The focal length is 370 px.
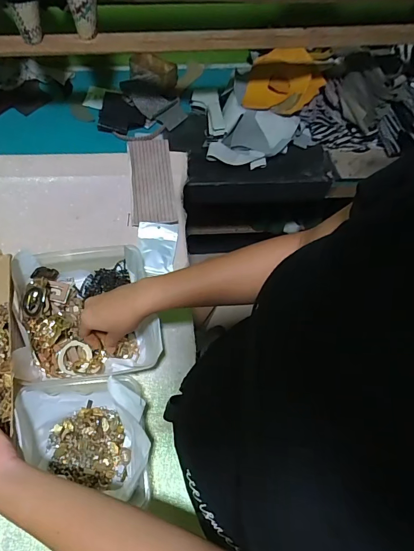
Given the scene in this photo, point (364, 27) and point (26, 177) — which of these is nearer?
point (26, 177)

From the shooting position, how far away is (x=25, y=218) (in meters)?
0.624

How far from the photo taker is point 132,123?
0.940 metres

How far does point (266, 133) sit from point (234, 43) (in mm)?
243

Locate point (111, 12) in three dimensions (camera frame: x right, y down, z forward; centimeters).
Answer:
(-23.1, -57.0, 82.1)

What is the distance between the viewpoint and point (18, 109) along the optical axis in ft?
2.993

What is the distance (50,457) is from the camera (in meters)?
0.446

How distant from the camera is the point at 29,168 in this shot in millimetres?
650

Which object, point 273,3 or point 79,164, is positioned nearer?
point 79,164

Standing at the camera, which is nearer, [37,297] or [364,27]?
[37,297]

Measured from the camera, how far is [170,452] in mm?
495

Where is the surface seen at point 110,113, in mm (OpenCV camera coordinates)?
(-278, -423, 969)

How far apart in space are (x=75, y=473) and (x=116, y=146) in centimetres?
79.3

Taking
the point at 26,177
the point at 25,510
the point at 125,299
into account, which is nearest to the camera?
the point at 25,510

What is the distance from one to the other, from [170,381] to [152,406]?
45 millimetres

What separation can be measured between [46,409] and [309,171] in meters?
0.805

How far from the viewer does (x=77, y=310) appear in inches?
21.43

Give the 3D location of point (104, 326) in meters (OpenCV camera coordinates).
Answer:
(-0.140, 0.068, 0.447)

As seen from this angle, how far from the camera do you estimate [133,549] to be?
0.282 meters

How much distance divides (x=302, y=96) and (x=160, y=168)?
434 mm

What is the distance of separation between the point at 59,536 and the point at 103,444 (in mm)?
179

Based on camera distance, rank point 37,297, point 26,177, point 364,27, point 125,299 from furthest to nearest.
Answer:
point 364,27 → point 26,177 → point 37,297 → point 125,299

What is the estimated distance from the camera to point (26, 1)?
59.0cm
